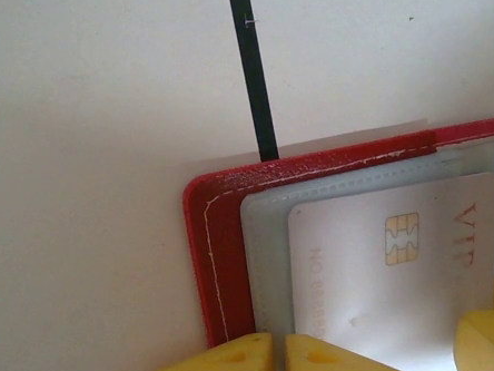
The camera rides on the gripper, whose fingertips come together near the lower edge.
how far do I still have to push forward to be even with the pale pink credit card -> Approx. 1.1cm.
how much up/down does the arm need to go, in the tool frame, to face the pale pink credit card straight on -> 1.5cm up.
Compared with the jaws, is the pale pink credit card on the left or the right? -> Right.
